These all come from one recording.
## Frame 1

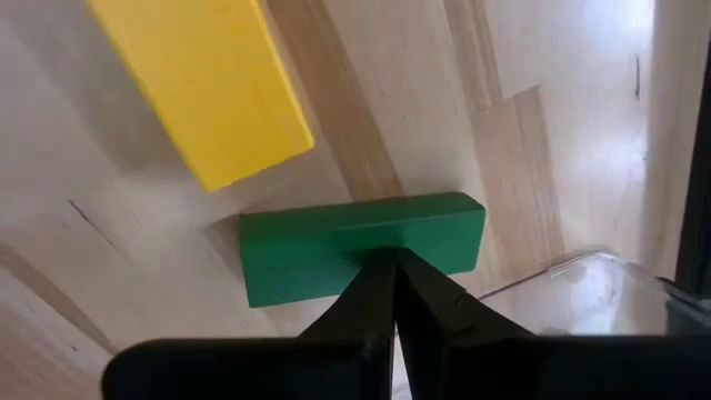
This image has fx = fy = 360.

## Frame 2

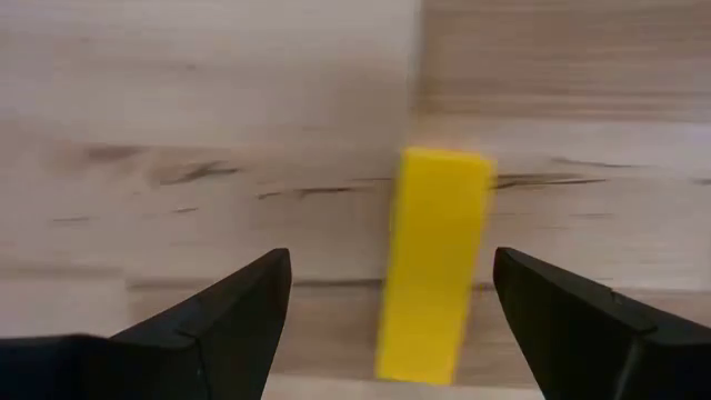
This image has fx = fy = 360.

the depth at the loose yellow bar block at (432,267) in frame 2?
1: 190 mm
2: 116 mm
2
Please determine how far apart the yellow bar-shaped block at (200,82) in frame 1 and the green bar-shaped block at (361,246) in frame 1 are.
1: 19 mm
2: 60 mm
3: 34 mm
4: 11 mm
2
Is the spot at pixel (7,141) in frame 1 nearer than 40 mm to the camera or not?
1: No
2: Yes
1
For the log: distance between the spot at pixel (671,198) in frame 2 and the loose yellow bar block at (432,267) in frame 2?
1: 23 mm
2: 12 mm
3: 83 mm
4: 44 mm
3
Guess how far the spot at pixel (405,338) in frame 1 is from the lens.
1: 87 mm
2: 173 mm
1
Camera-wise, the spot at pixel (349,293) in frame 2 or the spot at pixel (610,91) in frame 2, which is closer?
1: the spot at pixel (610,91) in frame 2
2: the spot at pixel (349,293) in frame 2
1
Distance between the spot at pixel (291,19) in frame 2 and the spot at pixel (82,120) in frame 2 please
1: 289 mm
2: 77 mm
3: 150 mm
2
